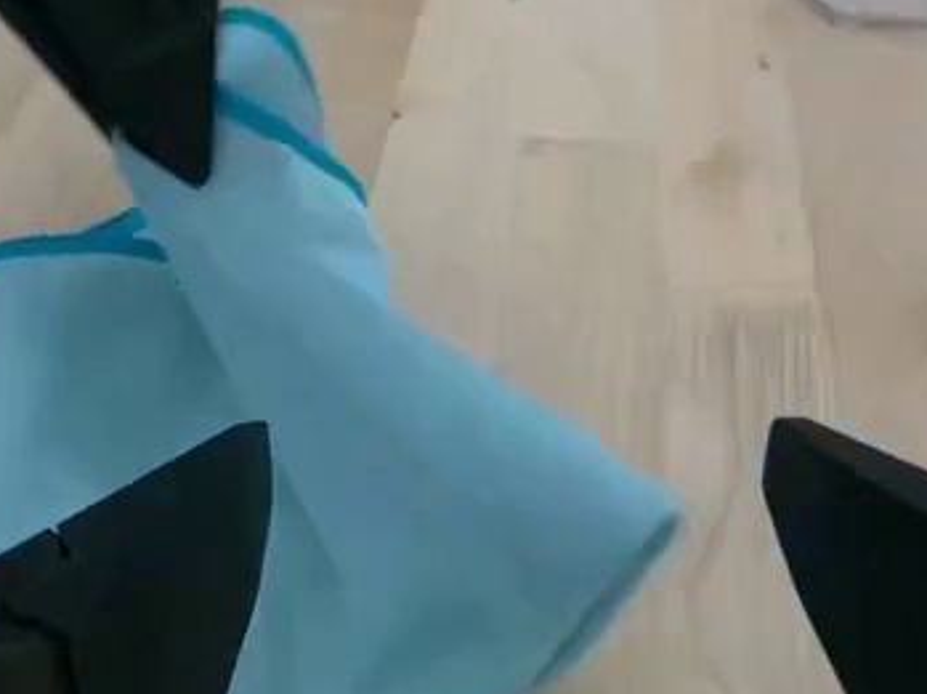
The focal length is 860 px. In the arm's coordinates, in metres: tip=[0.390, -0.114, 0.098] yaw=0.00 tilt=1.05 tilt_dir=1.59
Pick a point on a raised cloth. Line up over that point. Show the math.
Raised cloth: pixel (375, 437)
Where the gripper would land: (495, 663)
Gap right in the picture: about -0.024 m
Gap up in the picture: about 0.037 m
Picture right, in the arm's axes = (cos(yaw), sin(yaw)) = (cos(0.00), sin(0.00)) = (1.000, 0.000)
Picture up, in the arm's axes = (-sin(yaw), cos(yaw)) = (0.000, 1.000)
Move = gap right * picture right + gap up * picture up = -0.024 * (1.000, 0.000) + 0.037 * (0.000, 1.000) = (-0.024, 0.037) m
Target = tip + move = (0.390, -0.114) + (-0.024, 0.037) = (0.366, -0.077) m
Length of the move = sqrt((-0.024)^2 + 0.037^2) = 0.044 m
Lined up already (within 0.02 m)? 0.044 >= 0.02, so no
